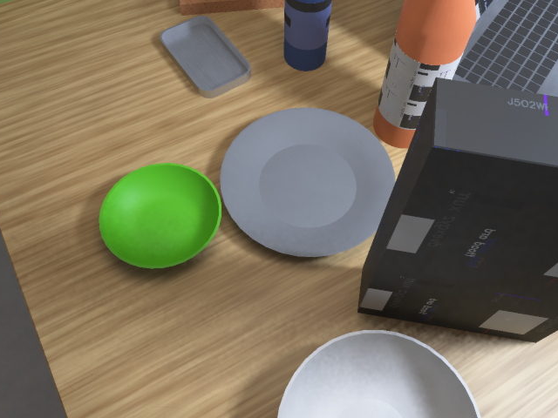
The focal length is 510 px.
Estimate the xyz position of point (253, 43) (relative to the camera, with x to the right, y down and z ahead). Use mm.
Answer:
(-37, -238, 745)

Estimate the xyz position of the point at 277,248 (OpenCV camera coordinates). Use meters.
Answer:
(-0.001, 0.044, 0.567)

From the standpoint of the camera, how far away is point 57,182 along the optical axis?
63.2 centimetres

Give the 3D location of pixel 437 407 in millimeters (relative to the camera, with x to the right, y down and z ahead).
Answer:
(153, 193, 489)

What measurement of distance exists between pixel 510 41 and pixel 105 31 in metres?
0.587

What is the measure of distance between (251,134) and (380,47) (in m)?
0.254

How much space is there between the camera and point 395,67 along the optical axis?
562 millimetres

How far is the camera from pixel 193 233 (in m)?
0.595

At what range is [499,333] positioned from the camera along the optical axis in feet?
1.747

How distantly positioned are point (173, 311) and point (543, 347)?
0.400 metres

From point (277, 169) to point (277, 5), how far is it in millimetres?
294

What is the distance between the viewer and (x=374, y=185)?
2.027 feet

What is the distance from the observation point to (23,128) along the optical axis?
0.670 meters

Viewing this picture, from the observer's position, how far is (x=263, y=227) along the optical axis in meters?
0.589

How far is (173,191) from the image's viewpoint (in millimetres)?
619

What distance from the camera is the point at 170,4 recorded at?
0.782 m

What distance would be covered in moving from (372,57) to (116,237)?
1.415 feet
